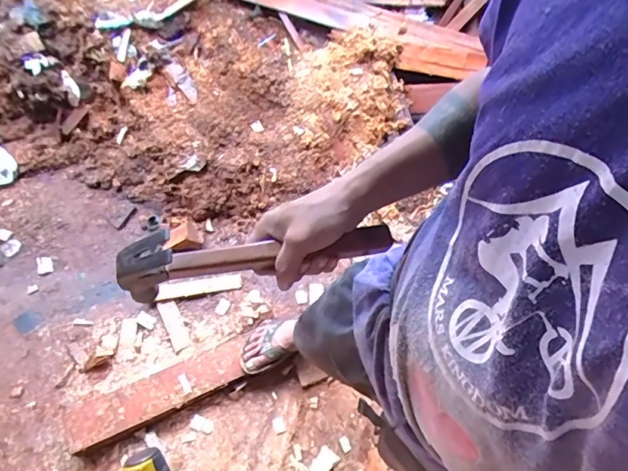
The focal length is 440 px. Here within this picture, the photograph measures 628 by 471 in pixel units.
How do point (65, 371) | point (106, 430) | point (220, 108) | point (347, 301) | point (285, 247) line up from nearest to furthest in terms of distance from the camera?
point (285, 247) → point (347, 301) → point (106, 430) → point (65, 371) → point (220, 108)

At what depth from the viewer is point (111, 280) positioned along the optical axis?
140.7cm

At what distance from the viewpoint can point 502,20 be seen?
0.298m

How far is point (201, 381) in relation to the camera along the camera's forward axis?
1.202 metres

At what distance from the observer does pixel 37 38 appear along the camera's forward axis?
1.528m

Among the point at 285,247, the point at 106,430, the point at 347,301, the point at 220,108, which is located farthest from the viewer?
the point at 220,108

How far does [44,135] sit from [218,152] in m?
0.686

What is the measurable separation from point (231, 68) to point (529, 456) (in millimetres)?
1508

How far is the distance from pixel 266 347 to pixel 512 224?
3.352 ft

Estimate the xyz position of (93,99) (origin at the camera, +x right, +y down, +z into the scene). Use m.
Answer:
(-0.783, -0.481, 1.561)

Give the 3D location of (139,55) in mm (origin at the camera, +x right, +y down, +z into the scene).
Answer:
(-622, -642, 1573)

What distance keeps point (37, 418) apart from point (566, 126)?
1422mm

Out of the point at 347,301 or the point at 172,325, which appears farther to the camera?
the point at 172,325

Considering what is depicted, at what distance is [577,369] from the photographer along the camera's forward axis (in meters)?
0.217

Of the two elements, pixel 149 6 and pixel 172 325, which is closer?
pixel 172 325

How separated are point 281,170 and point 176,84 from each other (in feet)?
1.618

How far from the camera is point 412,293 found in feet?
1.209

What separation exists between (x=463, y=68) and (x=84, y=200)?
1.380m

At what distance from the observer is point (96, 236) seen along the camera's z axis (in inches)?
58.64

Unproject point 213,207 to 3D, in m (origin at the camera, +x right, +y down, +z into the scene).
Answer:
(-0.334, -0.094, 1.456)

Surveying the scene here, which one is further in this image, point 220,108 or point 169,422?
point 220,108

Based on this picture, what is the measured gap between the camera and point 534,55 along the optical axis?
0.787 feet

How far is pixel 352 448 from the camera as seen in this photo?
3.862ft
